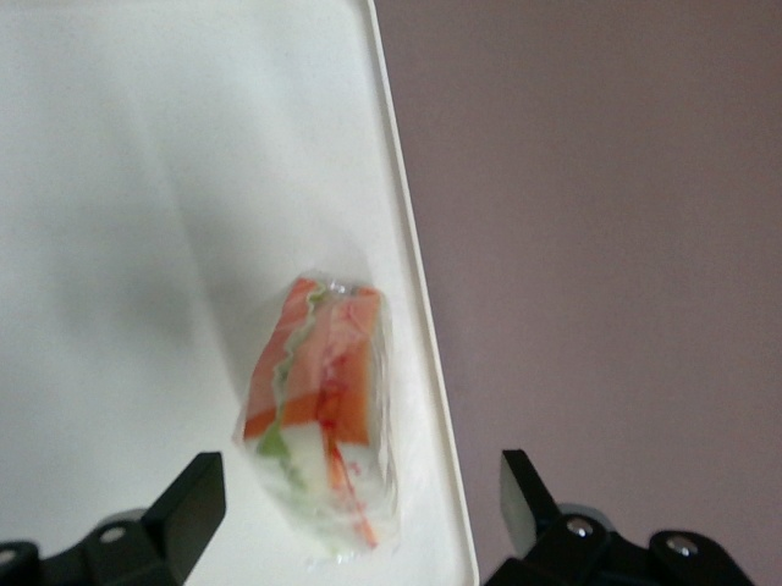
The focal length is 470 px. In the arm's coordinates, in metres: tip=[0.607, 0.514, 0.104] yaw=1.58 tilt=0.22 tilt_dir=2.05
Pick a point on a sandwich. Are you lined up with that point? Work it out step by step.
Sandwich: at (321, 408)
Where the gripper would land: (364, 448)
Offset right in the image ≈ -0.014 m
Offset up in the image ≈ 0.014 m
Image right, in the arm's axes = (cos(yaw), sin(yaw)) = (cos(1.58), sin(1.58)) = (-0.009, 1.000)
Image up, in the arm's axes = (-sin(yaw), cos(yaw)) = (-1.000, -0.009)
Move = offset right × image right + offset up × image up = -0.014 × (-0.009, 1.000) + 0.014 × (-1.000, -0.009) = (-0.014, -0.014) m
Goal = tip + move = (0.607, 0.514) + (-0.014, -0.014) = (0.593, 0.500) m
Distance to move = √((-0.014)² + (-0.014)²) = 0.01980 m
Lined up (within 0.02 m)? 0.01980 < 0.02, so yes
